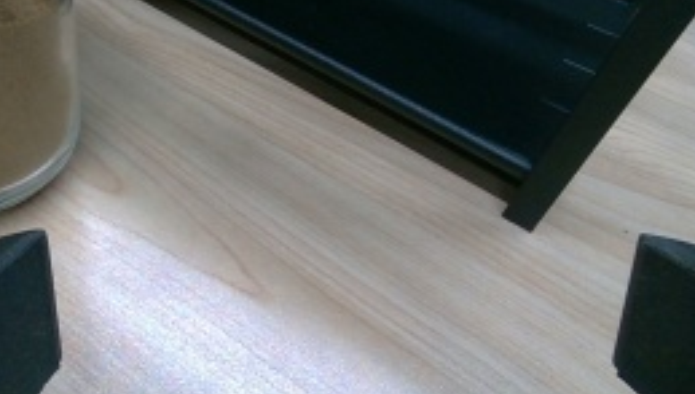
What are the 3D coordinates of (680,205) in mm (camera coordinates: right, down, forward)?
(114, 3, 215)

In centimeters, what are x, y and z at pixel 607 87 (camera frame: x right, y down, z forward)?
(6.5, -2.8, 15.6)

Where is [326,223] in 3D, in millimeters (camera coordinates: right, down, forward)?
(-7, 8, 168)

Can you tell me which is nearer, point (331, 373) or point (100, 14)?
point (331, 373)

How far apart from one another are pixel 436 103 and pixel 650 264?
12.2 cm

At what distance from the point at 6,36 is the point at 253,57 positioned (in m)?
0.107

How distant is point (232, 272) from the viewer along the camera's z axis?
0.147 meters

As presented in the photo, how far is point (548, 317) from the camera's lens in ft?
0.537

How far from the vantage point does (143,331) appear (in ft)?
0.423

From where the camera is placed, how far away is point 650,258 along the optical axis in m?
0.087

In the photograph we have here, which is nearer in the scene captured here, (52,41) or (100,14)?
(52,41)

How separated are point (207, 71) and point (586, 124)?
12.3 cm

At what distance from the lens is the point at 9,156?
136 mm

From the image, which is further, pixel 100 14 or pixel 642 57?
pixel 100 14

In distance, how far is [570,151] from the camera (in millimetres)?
168

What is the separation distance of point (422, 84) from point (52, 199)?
12.6cm

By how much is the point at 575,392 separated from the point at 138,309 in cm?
10.8

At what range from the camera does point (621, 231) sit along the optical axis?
197mm

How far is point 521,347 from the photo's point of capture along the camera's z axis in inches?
6.07

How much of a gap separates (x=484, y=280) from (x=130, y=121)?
0.115 m

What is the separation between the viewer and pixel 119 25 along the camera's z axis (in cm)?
21.1
